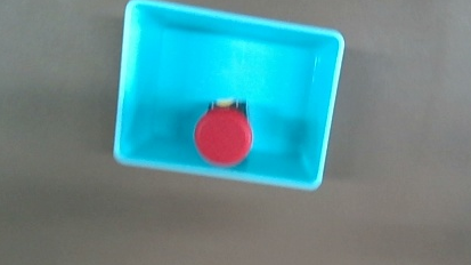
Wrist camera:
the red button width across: 37 mm
